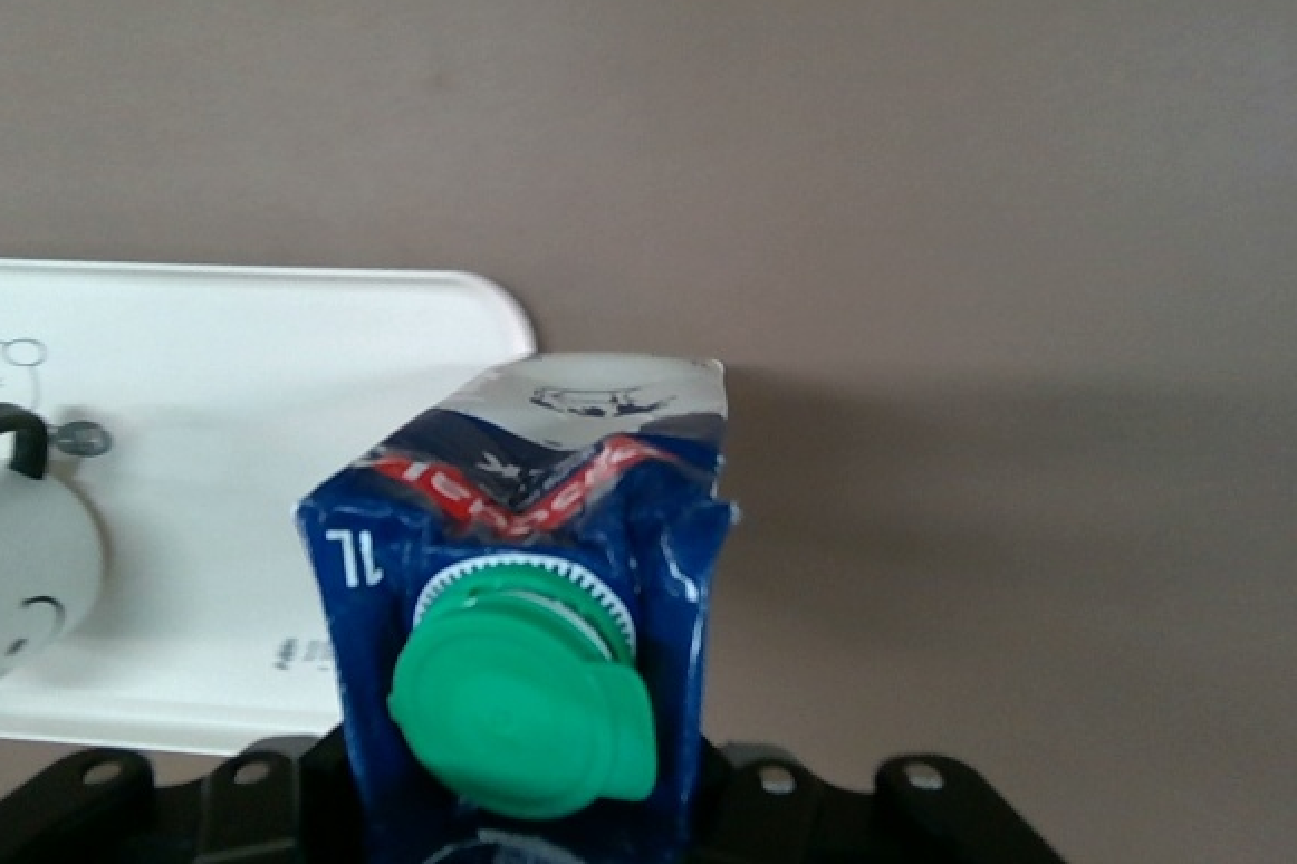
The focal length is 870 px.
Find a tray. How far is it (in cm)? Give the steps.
Location: (235, 382)
Edge pixels: (189, 750), (203, 266)
Size in pixels = √((203 − 189)² + (750 − 266)²) = 484 px
Physical size ≈ 22.2 cm
Distance from the camera = focal length × physical size / size in pixels = 870 × 22.2 / 484 = 39.9 cm
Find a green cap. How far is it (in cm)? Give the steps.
Location: (519, 699)
Edge pixels: (491, 567), (543, 818)
Size in pixels = √((543 − 491)² + (818 − 567)²) = 256 px
Physical size ≈ 3.1 cm
Distance from the camera = focal length × physical size / size in pixels = 870 × 3.1 / 256 = 10.5 cm
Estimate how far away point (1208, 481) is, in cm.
34.7
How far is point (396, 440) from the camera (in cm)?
12.6
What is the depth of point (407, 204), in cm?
35.4
